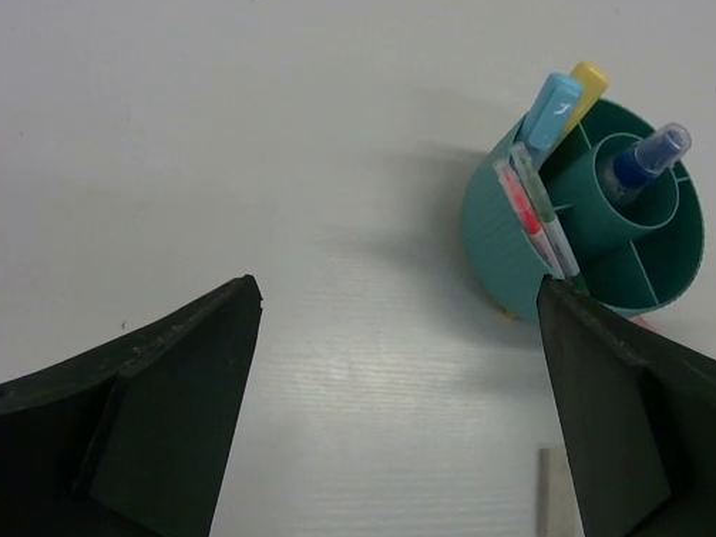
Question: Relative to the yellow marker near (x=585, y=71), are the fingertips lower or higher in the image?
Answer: Lower

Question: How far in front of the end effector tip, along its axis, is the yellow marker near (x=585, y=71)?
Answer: 20.6 cm

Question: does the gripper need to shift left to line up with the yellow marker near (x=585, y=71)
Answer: No

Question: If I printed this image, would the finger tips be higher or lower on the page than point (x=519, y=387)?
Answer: Higher

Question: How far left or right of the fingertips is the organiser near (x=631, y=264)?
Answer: 13.8 cm to the right

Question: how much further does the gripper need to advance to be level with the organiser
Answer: 12.0 cm

